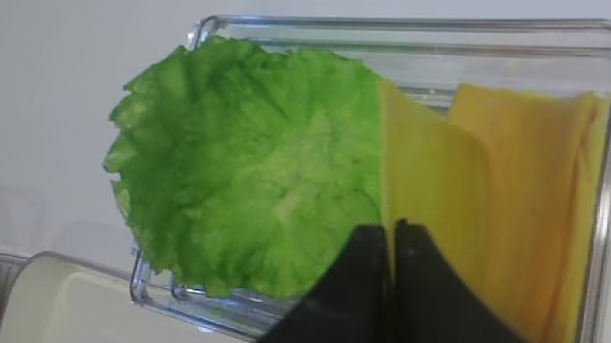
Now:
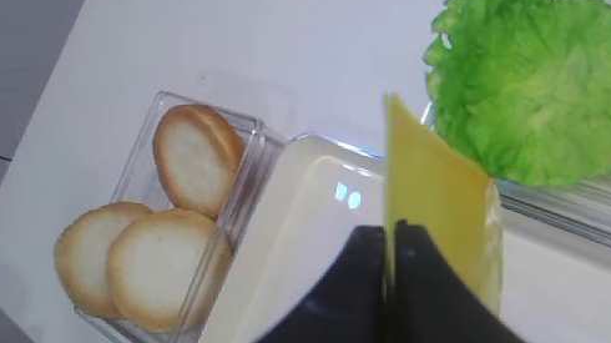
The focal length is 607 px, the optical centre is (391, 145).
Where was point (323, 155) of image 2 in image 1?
[71, 273]
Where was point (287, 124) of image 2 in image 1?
[34, 235]
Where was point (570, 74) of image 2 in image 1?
[314, 145]
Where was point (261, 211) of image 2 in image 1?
out of view
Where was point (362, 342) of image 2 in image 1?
on the gripper
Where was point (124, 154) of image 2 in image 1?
out of view
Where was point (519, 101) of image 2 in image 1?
[260, 188]
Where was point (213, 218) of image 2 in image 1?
out of view
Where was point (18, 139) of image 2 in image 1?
out of view
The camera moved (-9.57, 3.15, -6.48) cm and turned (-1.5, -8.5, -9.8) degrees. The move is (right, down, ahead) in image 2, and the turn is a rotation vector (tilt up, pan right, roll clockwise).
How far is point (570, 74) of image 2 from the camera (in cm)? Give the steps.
Match in image 1: (314, 145)
Lens distortion: small
Corrected for the turn = (314, 145) rotated by (1.5, 8.5, 9.8) degrees = (406, 124)
Parallax in x = 406 - 570 = -164 px
Pixels from centre = 406 - 391 = 15 px
Depth = (focal length · move right - pixels from centre · move ahead) / parallax = (607 · (-9.57) - 15 · (-6.48)) / (-164) = (-5808.99 - (-97.2)) / (-164) = -5711.79 / (-164) = 34.8 cm
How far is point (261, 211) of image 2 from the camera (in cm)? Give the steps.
Match in image 1: out of view, so can't triangulate
Depth by eye ≈ 46.3 cm
